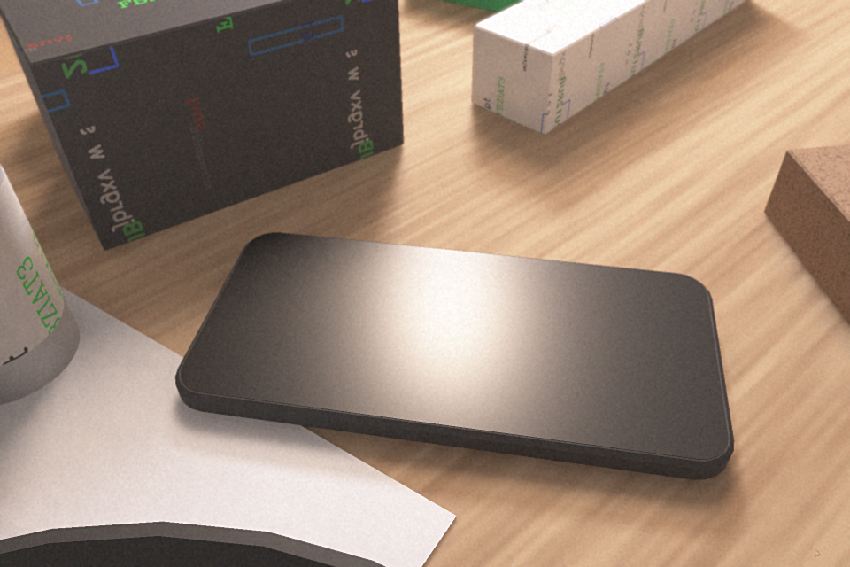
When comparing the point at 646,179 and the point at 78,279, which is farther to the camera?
the point at 646,179

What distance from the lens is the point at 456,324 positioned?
0.23 m

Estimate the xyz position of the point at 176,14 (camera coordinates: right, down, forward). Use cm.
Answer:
(-8.3, -9.0, 24.8)

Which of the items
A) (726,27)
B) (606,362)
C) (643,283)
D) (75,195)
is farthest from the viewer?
(726,27)

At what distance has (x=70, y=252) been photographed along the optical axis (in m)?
0.27

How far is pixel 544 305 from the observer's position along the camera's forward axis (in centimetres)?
23.7

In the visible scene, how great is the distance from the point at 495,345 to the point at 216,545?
0.11 meters

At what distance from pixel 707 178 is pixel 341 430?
186mm

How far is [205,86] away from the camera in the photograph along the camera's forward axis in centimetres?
25.7

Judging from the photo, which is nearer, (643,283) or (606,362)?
(606,362)

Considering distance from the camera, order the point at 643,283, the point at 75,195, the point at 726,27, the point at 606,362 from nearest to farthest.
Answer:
the point at 606,362 → the point at 643,283 → the point at 75,195 → the point at 726,27

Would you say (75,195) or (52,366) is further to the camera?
(75,195)

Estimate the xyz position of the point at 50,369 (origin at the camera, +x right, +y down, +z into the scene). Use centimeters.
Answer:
(-11.4, 2.6, 22.5)

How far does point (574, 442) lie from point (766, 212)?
0.14 m

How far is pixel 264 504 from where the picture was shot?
0.641ft

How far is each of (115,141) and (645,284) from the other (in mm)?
184

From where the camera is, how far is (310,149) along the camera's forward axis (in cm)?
29.7

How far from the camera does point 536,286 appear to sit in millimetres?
243

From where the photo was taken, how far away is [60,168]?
313 millimetres

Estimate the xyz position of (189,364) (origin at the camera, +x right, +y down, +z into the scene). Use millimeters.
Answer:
(-70, 24, 220)

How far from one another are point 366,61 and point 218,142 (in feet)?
0.21

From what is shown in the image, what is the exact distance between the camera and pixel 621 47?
0.34 metres

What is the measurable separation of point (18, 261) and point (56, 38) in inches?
3.09
